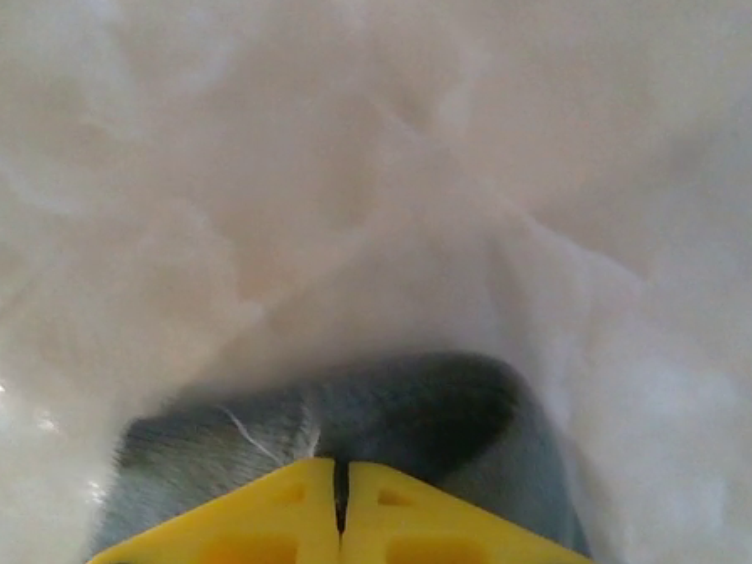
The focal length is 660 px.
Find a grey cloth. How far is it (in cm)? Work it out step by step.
Location: (398, 412)
Edge pixels: (118, 452), (560, 454)
Apparent size = sqrt((560 - 118)^2 + (454 - 452)^2) = 442 px
True size ≈ 7.1 cm
Depth = focal length * true size / apparent size = 660 * 7.1 / 442 = 10.6 cm
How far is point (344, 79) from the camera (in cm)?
9.0
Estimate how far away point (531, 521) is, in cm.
10.8
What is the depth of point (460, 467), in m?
0.104
